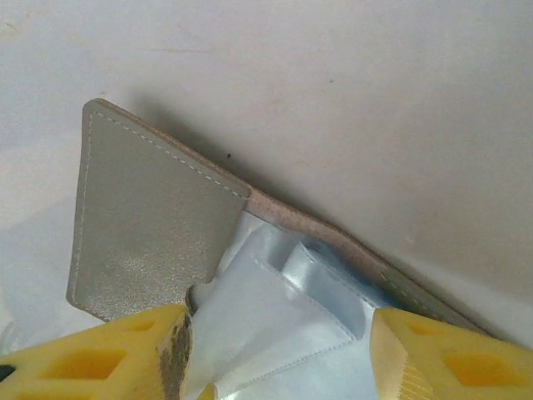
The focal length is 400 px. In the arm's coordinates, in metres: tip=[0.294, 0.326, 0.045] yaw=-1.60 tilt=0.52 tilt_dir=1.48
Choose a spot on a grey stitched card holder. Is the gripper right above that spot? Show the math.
Grey stitched card holder: pixel (158, 214)
Going straight down, the gripper lands at: (320, 273)
Gap right in the picture ≈ -0.057 m
Gap up in the picture ≈ 0.004 m
Picture right, in the arm's axes = (cos(yaw), sin(yaw)) = (cos(-1.60), sin(-1.60)) = (-0.029, -1.000)
Picture up, in the arm's axes = (-sin(yaw), cos(yaw)) = (1.000, -0.029)
Move = gap right · picture right + gap up · picture up = -0.057 · (-0.029, -1.000) + 0.004 · (1.000, -0.029) = (0.006, 0.057) m
Target = tip + move = (0.294, 0.326) + (0.006, 0.057) = (0.300, 0.383) m
Distance to move = √(0.006² + 0.057²) = 0.057 m
Lined up (within 0.02 m)? 0.057 ≥ 0.02, so no
